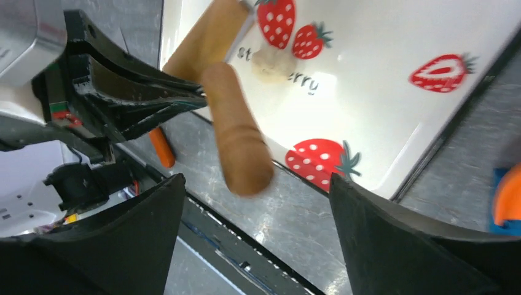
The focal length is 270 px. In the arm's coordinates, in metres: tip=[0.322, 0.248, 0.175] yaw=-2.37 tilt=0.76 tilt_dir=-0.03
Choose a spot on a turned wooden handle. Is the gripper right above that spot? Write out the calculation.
Turned wooden handle: at (244, 157)
Going straight down, the gripper lands at: (257, 179)
Offset right in the picture ≈ -0.002 m
Offset up in the picture ≈ 0.016 m
Picture right, in the arm's axes = (cos(yaw), sin(yaw)) = (cos(-2.37), sin(-2.37)) = (-0.717, -0.697)
Picture up, in the arm's axes = (-sin(yaw), cos(yaw)) = (0.697, -0.717)
Move = offset right × picture right + offset up × picture up = -0.002 × (-0.717, -0.697) + 0.016 × (0.697, -0.717) = (0.013, -0.010) m
Target = tip + move = (0.322, 0.248) + (0.013, -0.010) = (0.335, 0.238) m
Length of the move = √(0.013² + (-0.010)²) = 0.016 m
Lined up (within 0.02 m)? 0.016 < 0.02, so yes
